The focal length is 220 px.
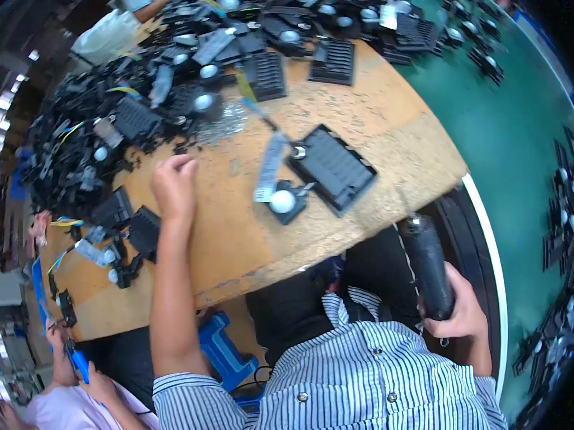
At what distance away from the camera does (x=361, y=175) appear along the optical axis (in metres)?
0.26

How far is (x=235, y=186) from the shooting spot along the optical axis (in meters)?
0.31

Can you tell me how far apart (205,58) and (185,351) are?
0.44 metres

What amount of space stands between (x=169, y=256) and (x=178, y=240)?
2.3 cm

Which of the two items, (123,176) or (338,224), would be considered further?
(123,176)

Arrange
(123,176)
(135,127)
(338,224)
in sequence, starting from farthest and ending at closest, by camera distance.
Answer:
(123,176) > (135,127) > (338,224)

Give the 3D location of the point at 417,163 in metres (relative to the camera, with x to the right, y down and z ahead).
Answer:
(0.182, -0.071, 0.261)

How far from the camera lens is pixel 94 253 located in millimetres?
286

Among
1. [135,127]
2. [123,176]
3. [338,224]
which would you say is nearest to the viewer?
[338,224]

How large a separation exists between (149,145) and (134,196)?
0.10 meters

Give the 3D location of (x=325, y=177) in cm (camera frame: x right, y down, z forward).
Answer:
(4.7, -4.6, 26.2)

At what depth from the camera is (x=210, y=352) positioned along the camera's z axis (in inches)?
31.25

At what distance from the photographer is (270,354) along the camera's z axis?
38.5 centimetres

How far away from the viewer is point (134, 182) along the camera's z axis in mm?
349

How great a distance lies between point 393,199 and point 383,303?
189 millimetres

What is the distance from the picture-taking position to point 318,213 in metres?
0.28

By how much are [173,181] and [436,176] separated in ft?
1.18

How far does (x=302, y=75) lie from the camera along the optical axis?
11.99 inches

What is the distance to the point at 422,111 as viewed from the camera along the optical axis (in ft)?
0.87

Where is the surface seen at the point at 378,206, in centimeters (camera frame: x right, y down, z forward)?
(11.8, -1.1, 26.7)

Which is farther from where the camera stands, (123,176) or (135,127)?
(123,176)

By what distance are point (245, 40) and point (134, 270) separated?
436 millimetres
